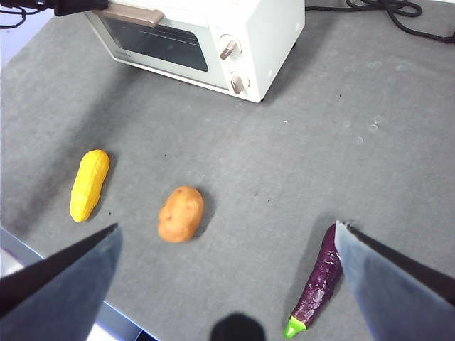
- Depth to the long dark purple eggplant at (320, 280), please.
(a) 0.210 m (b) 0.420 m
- b
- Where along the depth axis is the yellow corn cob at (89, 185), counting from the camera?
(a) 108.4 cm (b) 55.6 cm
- b
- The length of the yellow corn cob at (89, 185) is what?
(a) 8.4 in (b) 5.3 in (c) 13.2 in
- b
